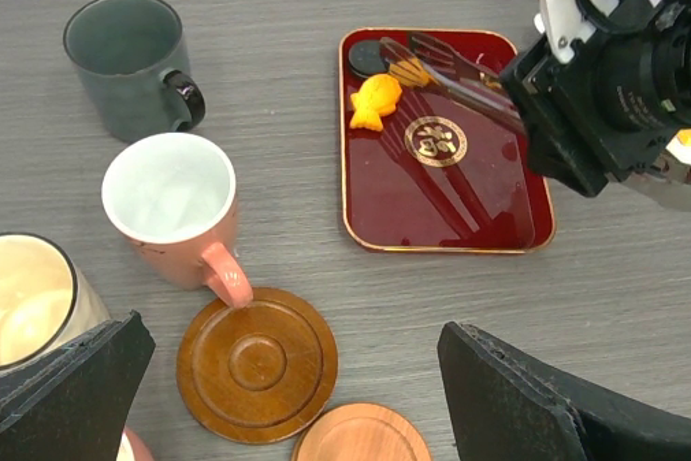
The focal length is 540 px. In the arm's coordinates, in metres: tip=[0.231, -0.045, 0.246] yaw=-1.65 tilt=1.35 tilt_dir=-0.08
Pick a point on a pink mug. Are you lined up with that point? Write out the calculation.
Pink mug: pixel (170, 185)
Where the gripper would land if lowered vertically: (292, 454)
Offset right in the picture ~ -0.086 m
Offset up in the picture ~ 0.171 m
Picture right, in the arm's axes = (cos(yaw), sin(yaw)) = (cos(-1.65), sin(-1.65)) = (-0.079, -0.997)
Picture up, in the arm's axes = (-sin(yaw), cos(yaw)) = (0.997, -0.079)
Move = offset right * picture right + offset up * picture up = -0.086 * (-0.079, -0.997) + 0.171 * (0.997, -0.079) = (0.177, 0.072) m
New position = tip + move = (0.231, -0.045) + (0.177, 0.072) = (0.408, 0.027) m
Distance to move = sqrt(0.177**2 + 0.072**2) = 0.191 m
Lined up (within 0.02 m)? 0.191 >= 0.02, so no
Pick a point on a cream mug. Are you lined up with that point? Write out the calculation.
Cream mug: pixel (8, 300)
Where the gripper would land if lowered vertically: (292, 454)
Offset right in the picture ~ -0.190 m
Offset up in the picture ~ 0.093 m
Picture right, in the arm's axes = (cos(yaw), sin(yaw)) = (cos(-1.65), sin(-1.65)) = (-0.079, -0.997)
Picture up, in the arm's axes = (-sin(yaw), cos(yaw)) = (0.997, -0.079)
Move = offset right * picture right + offset up * picture up = -0.190 * (-0.079, -0.997) + 0.093 * (0.997, -0.079) = (0.108, 0.182) m
New position = tip + move = (0.231, -0.045) + (0.108, 0.182) = (0.339, 0.137) m
Distance to move = sqrt(0.108**2 + 0.182**2) = 0.212 m
Lined up (within 0.02 m)? 0.212 >= 0.02, so no
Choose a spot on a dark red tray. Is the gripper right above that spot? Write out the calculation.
Dark red tray: pixel (483, 204)
Where the gripper would land if lowered vertically: (292, 454)
Offset right in the picture ~ 0.158 m
Offset up in the picture ~ 0.197 m
Picture right, in the arm's axes = (cos(yaw), sin(yaw)) = (cos(-1.65), sin(-1.65)) = (-0.079, -0.997)
Picture up, in the arm's axes = (-sin(yaw), cos(yaw)) = (0.997, -0.079)
Move = offset right * picture right + offset up * picture up = 0.158 * (-0.079, -0.997) + 0.197 * (0.997, -0.079) = (0.184, -0.173) m
New position = tip + move = (0.231, -0.045) + (0.184, -0.173) = (0.415, -0.218) m
Distance to move = sqrt(0.184**2 + (-0.173)**2) = 0.253 m
Lined up (within 0.02 m)? 0.253 >= 0.02, so no
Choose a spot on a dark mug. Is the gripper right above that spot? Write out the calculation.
Dark mug: pixel (125, 40)
Where the gripper would land if lowered vertically: (292, 454)
Offset right in the picture ~ -0.141 m
Offset up in the picture ~ 0.322 m
Picture right, in the arm's axes = (cos(yaw), sin(yaw)) = (cos(-1.65), sin(-1.65)) = (-0.079, -0.997)
Picture up, in the arm's axes = (-sin(yaw), cos(yaw)) = (0.997, -0.079)
Move = offset right * picture right + offset up * picture up = -0.141 * (-0.079, -0.997) + 0.322 * (0.997, -0.079) = (0.332, 0.115) m
New position = tip + move = (0.231, -0.045) + (0.332, 0.115) = (0.563, 0.070) m
Distance to move = sqrt(0.332**2 + 0.115**2) = 0.351 m
Lined up (within 0.02 m)? 0.351 >= 0.02, so no
